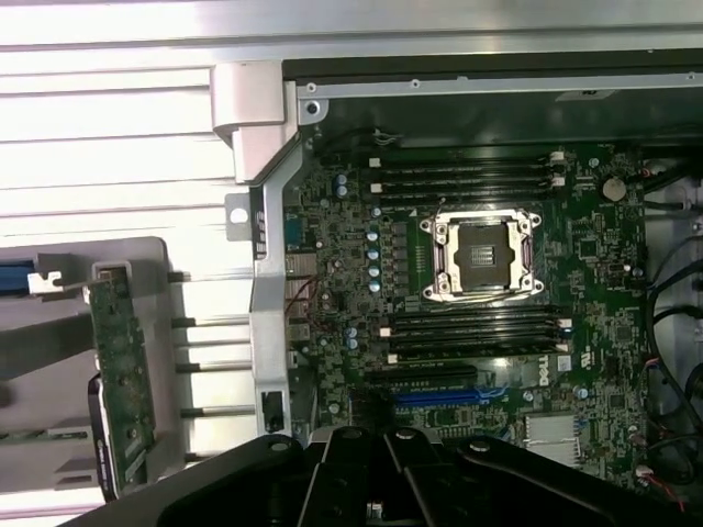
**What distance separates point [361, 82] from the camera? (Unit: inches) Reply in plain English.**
Somewhere near 8.1 inches.

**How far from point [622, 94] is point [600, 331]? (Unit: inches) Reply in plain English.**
roughly 8.4 inches

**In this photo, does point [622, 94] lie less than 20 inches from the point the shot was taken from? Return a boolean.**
true

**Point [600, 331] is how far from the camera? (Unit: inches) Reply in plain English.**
Looks like 14.4 inches.

